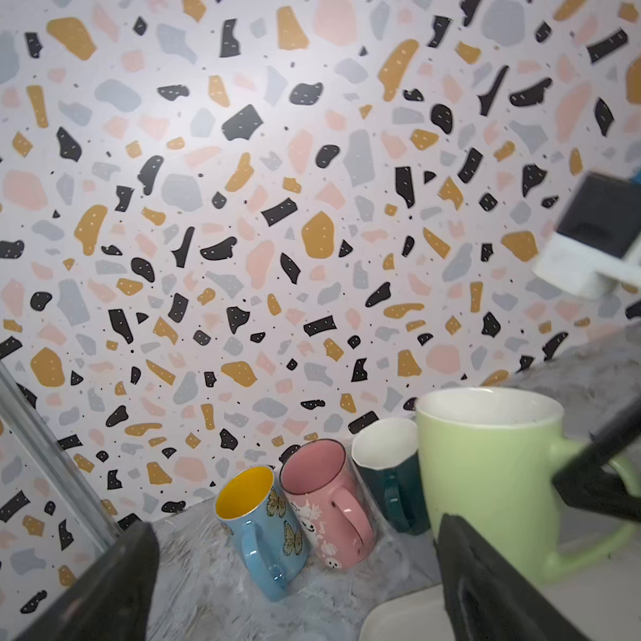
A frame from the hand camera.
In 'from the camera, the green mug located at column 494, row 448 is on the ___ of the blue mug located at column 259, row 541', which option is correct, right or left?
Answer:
right
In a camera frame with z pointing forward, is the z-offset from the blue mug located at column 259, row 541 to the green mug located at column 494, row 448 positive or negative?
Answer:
negative
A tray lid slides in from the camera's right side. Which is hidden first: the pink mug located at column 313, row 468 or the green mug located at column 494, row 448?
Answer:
the green mug
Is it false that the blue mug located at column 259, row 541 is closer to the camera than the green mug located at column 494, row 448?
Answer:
yes
